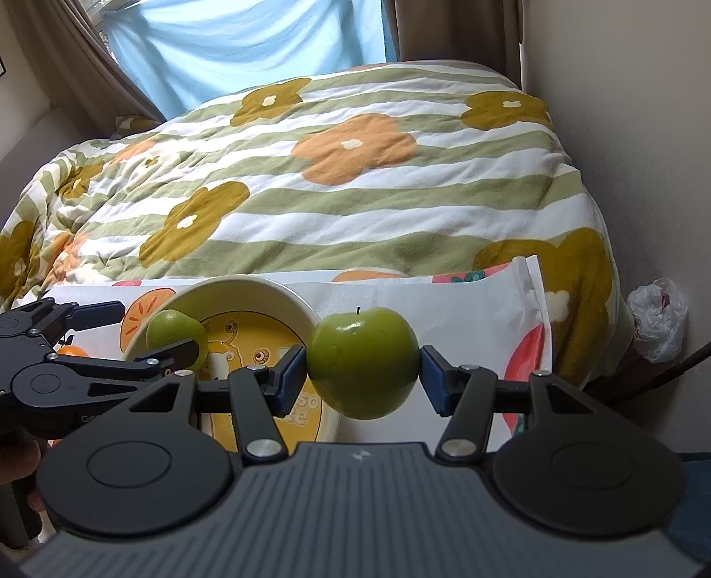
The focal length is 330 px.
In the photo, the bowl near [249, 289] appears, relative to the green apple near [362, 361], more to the left.
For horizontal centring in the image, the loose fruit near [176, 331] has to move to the right.
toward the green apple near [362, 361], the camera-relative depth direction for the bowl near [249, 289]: closer
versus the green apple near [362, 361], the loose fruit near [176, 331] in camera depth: farther
